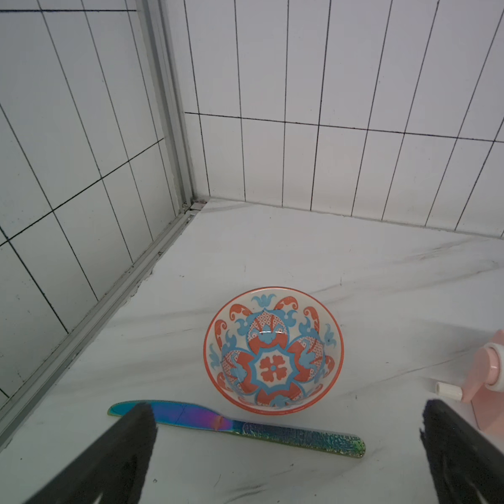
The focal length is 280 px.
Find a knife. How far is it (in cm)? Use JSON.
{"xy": [253, 428], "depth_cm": 23.8}
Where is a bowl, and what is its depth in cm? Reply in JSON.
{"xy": [275, 348], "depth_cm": 27.7}
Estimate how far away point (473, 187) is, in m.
0.456
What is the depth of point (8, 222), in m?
0.285
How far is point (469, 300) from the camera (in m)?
0.356
